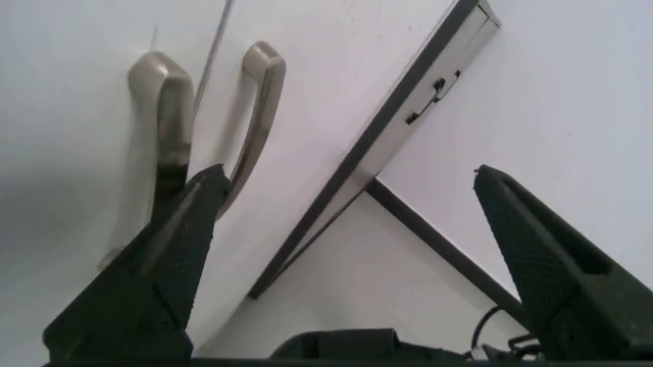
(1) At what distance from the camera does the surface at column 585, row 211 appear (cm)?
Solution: 84.7
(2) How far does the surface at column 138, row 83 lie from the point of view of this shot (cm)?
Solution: 10.7
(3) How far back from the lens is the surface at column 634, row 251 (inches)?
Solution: 32.8
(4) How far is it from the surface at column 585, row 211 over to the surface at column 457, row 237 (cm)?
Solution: 33.7
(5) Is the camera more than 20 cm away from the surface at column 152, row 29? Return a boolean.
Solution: False
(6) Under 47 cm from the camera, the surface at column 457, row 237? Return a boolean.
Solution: False
